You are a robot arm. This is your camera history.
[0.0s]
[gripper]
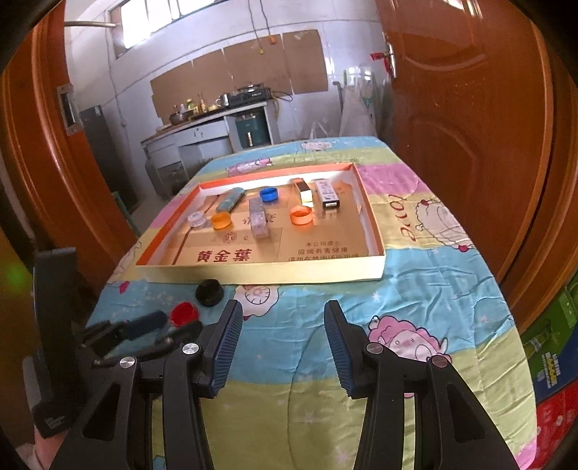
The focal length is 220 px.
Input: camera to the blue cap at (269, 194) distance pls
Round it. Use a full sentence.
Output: The blue cap at (269, 194) appears at a camera distance of 35 centimeters.
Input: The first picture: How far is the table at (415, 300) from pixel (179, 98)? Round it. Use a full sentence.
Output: The straight-line distance between the table at (415, 300) and pixel (179, 98) is 253 centimeters.
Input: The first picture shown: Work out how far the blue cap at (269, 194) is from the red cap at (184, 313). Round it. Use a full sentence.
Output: From the blue cap at (269, 194) to the red cap at (184, 313) it is 22 centimeters.
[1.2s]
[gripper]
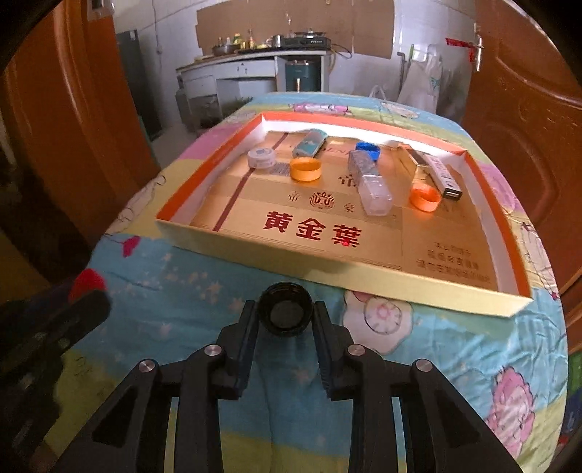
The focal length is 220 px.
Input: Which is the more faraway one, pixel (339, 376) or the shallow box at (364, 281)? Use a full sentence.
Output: Of pixel (339, 376) and the shallow box at (364, 281), the one with the larger depth is the shallow box at (364, 281).
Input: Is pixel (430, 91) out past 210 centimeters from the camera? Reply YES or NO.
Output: NO
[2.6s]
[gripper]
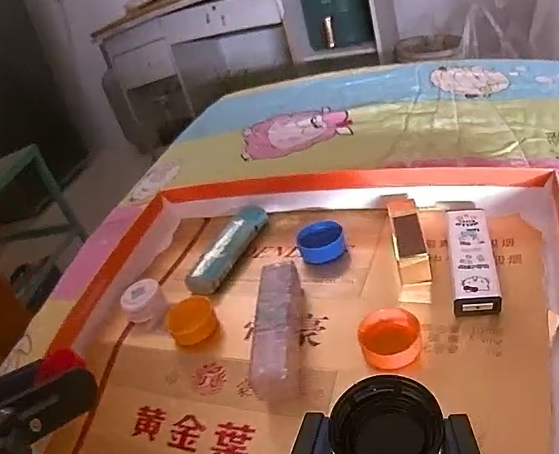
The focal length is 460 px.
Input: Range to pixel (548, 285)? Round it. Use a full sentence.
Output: Along the camera's viewing axis, pixel (548, 285) is 21 centimeters out.
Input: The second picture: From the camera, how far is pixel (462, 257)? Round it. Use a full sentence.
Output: Measured from the camera, pixel (462, 257) is 15 centimeters away.
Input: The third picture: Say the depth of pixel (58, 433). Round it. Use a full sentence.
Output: The image puts pixel (58, 433) at a depth of 25 centimeters.
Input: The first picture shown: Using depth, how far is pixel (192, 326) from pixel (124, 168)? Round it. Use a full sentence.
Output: The direct distance between pixel (192, 326) and pixel (124, 168) works out to 294 centimeters.
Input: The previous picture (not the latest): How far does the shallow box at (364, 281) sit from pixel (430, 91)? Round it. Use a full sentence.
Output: In the real scene, pixel (430, 91) and the shallow box at (364, 281) are separated by 140 centimeters, point to point.
